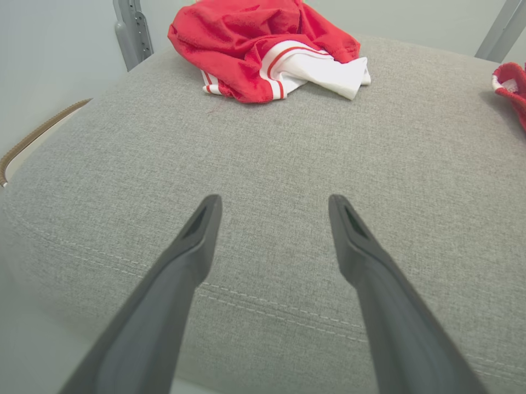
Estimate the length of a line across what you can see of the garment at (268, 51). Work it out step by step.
True size ≈ 20.5 cm
Endpoints: (177, 51), (358, 51)
Size in the image = 358 - 177 = 181 px
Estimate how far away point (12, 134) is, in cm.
47.3
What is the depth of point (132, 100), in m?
0.274
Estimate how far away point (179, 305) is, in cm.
7.1
